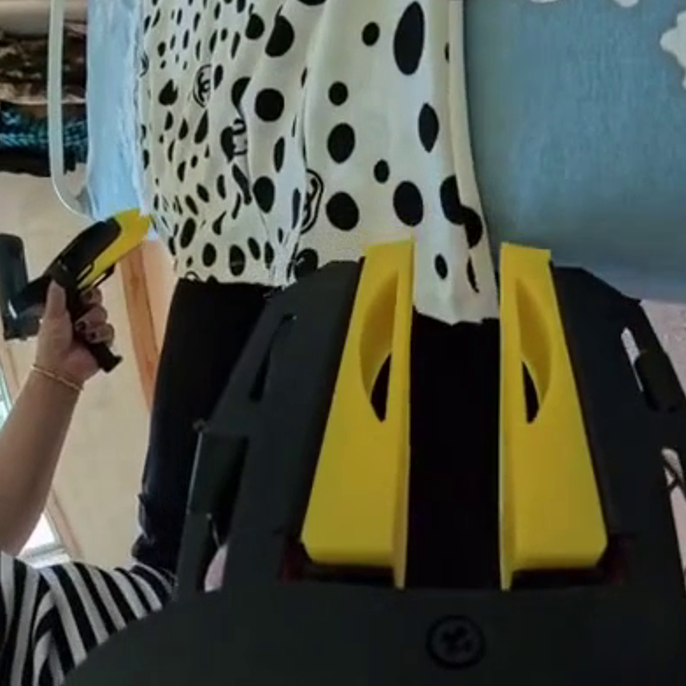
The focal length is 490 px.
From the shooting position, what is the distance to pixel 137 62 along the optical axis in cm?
63.2

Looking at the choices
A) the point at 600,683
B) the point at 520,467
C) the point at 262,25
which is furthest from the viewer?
the point at 262,25

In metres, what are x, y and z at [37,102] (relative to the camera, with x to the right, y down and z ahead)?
(-1.509, -1.042, 1.961)

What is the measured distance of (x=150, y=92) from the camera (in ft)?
1.79

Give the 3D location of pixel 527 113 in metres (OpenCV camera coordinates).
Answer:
(0.067, -0.086, 0.162)

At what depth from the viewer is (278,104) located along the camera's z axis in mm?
297

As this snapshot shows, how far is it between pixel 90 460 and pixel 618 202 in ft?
12.95

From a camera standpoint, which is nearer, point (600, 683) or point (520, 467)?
point (600, 683)

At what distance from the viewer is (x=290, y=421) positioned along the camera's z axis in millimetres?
81

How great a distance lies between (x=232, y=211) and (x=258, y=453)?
13.38 inches

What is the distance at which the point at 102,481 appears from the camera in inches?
138.46

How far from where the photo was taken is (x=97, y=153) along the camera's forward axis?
0.98 m

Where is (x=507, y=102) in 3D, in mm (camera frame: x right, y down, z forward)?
(62, -93, 168)

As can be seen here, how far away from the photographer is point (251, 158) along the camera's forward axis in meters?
0.34

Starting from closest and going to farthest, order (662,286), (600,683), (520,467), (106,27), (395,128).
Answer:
(600,683)
(520,467)
(662,286)
(395,128)
(106,27)

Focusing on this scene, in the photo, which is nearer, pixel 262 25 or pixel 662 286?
pixel 662 286

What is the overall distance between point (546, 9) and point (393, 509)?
0.570ft

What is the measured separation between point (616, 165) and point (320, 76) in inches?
6.36

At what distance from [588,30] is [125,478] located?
4085 millimetres

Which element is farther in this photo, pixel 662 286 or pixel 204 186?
pixel 204 186

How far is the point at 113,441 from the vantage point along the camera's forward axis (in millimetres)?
3522

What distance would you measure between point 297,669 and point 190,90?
1.653ft

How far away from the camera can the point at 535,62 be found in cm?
15.2
